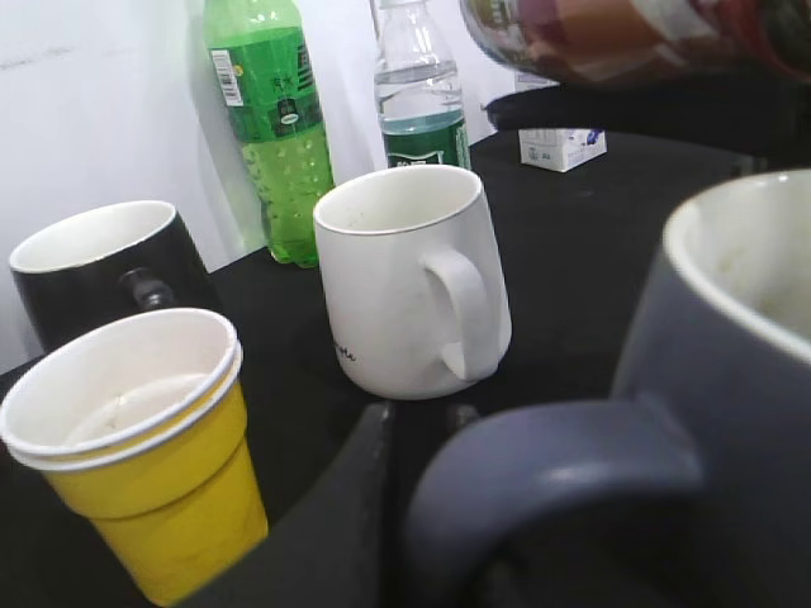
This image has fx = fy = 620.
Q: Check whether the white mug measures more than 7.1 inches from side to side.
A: no
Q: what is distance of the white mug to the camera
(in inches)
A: approximately 10.5 inches
